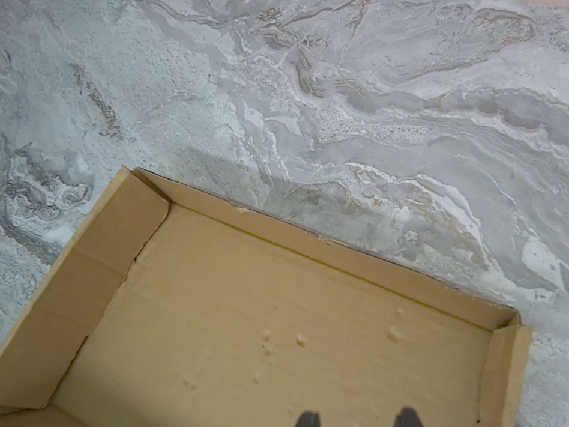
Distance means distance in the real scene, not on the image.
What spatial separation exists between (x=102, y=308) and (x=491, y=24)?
0.381 meters

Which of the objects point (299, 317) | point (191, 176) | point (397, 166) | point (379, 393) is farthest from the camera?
point (191, 176)

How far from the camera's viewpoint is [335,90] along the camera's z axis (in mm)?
346

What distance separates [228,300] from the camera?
30.3 cm

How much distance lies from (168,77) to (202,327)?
0.231 meters

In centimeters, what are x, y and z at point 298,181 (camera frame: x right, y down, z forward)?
(1.3, -2.5, 32.5)

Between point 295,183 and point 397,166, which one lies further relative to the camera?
point 295,183

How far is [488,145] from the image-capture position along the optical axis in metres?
0.285

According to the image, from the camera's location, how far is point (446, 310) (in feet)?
0.811

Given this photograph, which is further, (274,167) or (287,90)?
(287,90)

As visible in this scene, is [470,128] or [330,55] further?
[330,55]

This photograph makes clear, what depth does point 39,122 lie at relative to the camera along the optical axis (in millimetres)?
437

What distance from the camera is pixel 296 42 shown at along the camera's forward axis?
38.0cm

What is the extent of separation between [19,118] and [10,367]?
10.06 inches

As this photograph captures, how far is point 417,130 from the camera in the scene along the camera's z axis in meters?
0.308

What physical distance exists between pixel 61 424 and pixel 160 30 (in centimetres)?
33.6

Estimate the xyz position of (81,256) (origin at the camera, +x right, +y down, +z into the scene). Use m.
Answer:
(-0.133, 0.027, 0.303)

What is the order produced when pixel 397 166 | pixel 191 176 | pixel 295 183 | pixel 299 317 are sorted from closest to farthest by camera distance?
pixel 299 317
pixel 397 166
pixel 295 183
pixel 191 176

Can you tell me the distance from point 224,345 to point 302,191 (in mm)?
118

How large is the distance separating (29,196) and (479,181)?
1.258 ft

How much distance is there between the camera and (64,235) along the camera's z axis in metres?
0.373

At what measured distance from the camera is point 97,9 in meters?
0.481

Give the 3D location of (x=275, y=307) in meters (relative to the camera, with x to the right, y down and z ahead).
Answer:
(-0.004, 0.061, 0.291)
